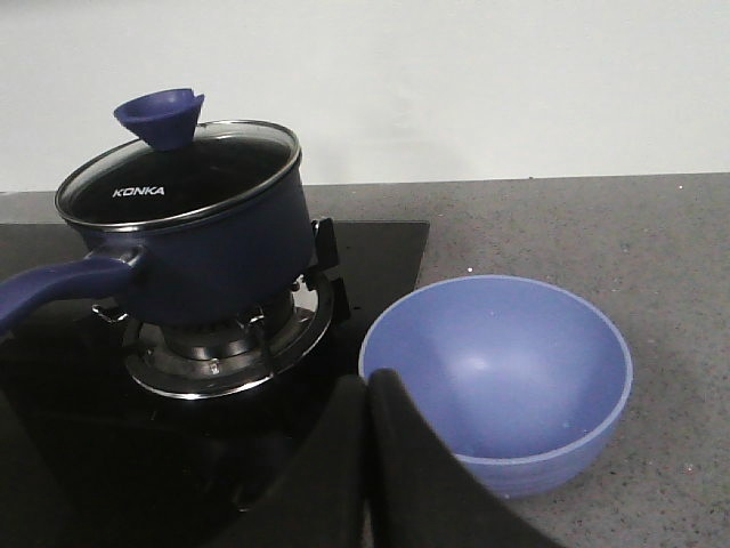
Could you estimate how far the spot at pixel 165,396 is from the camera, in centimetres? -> 42 cm
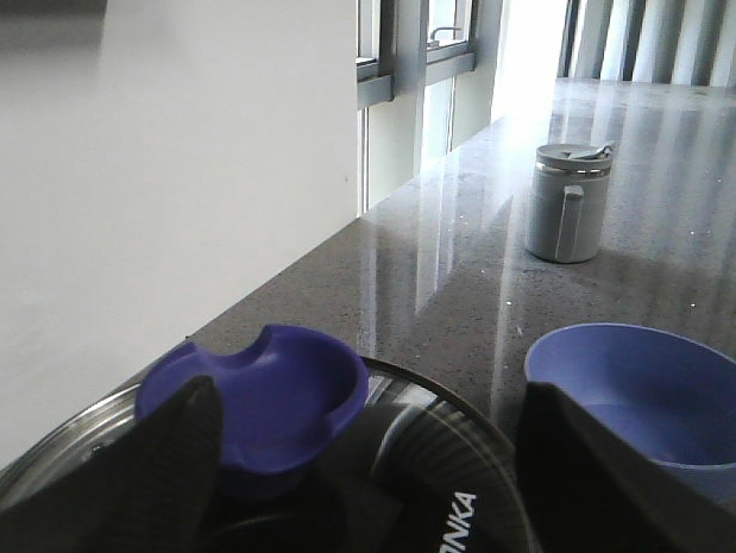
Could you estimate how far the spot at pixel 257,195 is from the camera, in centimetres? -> 59 cm
